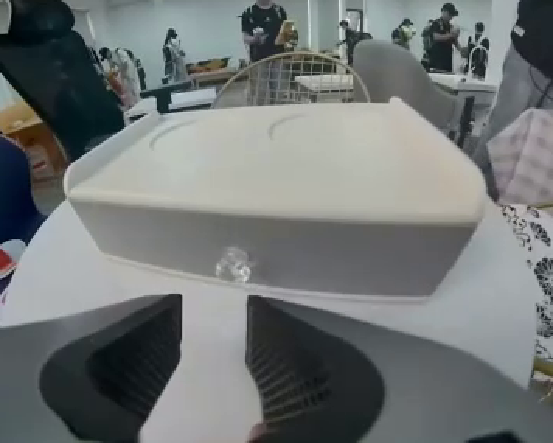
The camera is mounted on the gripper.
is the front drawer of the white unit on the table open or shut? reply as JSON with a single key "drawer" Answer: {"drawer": "shut"}
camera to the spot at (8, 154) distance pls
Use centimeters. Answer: 37.8 centimetres.
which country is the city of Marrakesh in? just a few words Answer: Morocco, in North Africa
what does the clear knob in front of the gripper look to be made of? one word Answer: Plastic
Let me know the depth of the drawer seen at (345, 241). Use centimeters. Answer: 11.0 centimetres.
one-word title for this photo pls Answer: Drawer
